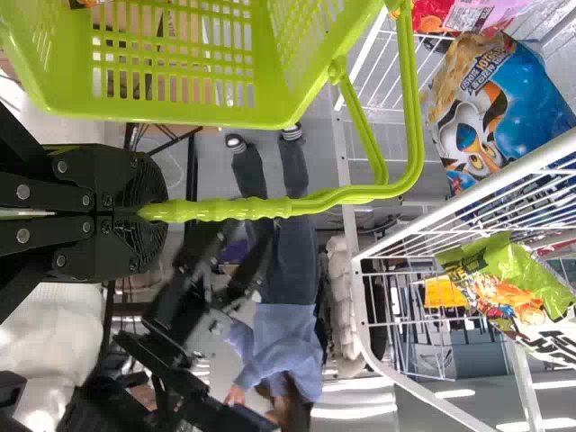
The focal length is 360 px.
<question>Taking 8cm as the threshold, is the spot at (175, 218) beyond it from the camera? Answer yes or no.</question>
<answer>yes</answer>
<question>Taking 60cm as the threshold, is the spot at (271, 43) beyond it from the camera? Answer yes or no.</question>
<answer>no</answer>
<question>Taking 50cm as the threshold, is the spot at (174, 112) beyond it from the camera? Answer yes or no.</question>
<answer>no</answer>
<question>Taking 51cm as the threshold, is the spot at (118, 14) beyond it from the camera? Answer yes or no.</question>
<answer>no</answer>
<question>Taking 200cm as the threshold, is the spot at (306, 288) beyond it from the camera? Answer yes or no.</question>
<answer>no</answer>
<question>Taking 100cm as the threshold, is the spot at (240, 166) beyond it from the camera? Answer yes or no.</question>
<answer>yes</answer>
